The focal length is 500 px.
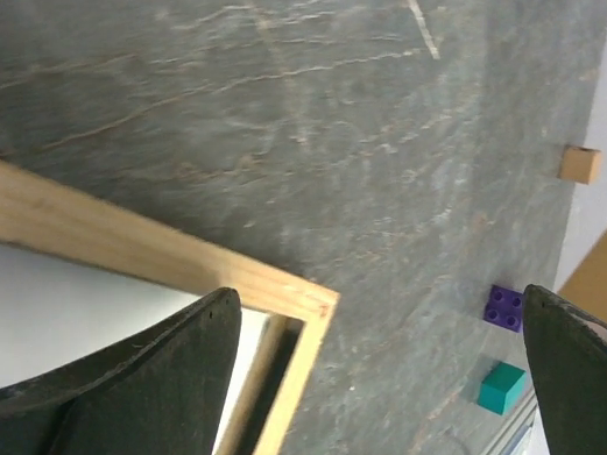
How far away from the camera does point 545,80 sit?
1.240 ft

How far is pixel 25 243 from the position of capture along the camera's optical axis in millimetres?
114

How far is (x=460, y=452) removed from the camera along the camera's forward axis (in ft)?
1.449

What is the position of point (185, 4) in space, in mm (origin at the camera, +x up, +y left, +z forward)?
(64, 33, 151)

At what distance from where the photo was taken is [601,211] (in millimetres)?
539

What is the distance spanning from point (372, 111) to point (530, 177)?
242 mm

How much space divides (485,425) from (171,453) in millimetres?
459

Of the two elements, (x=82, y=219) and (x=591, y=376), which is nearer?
(x=591, y=376)

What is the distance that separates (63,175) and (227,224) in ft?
0.183

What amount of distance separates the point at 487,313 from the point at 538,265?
132 mm

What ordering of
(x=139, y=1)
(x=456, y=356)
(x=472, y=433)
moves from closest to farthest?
1. (x=139, y=1)
2. (x=456, y=356)
3. (x=472, y=433)

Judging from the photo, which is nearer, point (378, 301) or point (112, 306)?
point (112, 306)

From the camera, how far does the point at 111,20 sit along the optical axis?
138 mm

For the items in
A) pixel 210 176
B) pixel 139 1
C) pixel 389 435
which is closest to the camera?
pixel 139 1

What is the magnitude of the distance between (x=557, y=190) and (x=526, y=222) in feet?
0.275

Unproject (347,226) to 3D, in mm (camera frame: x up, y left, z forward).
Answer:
(1, -21, 233)

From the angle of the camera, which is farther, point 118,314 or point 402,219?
point 402,219

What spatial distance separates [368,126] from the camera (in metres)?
0.225

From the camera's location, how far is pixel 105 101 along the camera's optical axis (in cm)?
14.2

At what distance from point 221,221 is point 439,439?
1.016ft

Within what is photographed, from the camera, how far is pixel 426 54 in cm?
24.6

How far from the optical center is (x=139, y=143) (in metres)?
0.151

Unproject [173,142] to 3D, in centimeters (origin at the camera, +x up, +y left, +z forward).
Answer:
(2.5, 3.8, 15.9)
